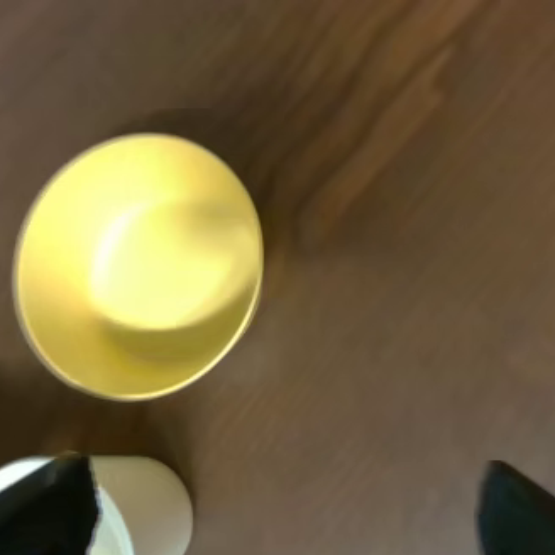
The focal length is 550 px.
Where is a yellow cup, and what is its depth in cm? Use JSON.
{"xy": [139, 244], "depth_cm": 29.5}
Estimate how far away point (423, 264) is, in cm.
26.1
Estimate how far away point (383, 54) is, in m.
0.280
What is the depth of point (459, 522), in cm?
24.2
